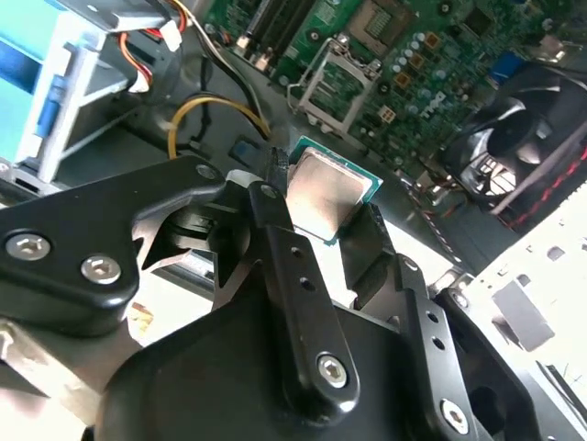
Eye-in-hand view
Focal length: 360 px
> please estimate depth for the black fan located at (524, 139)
0.225 meters.
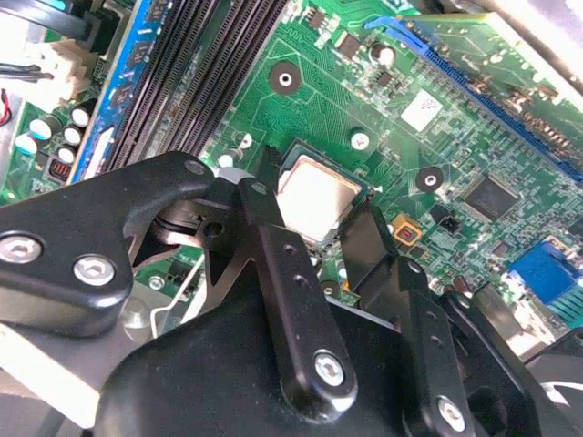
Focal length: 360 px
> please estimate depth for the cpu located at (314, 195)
0.152 meters.
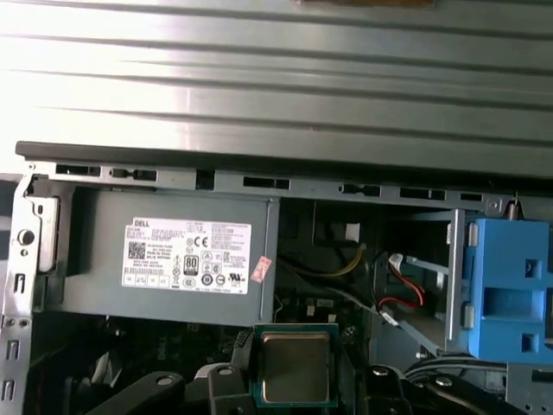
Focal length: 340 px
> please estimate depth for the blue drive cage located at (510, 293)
0.199 meters.
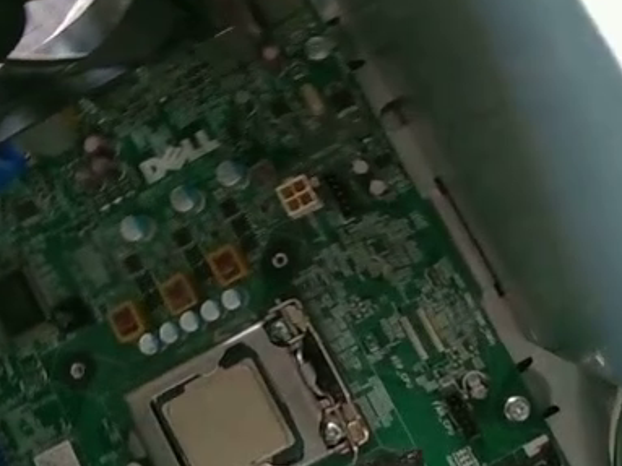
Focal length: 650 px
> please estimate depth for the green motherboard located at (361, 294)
0.206 meters.
